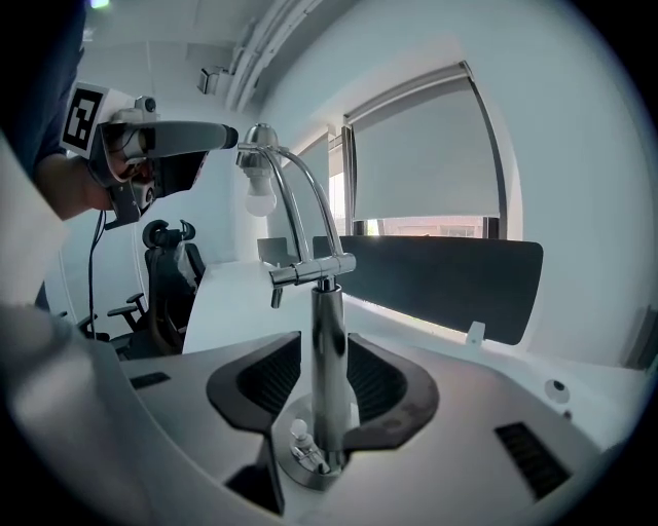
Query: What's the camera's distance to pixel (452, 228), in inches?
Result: 28.3
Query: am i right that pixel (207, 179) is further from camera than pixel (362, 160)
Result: yes
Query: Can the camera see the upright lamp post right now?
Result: yes
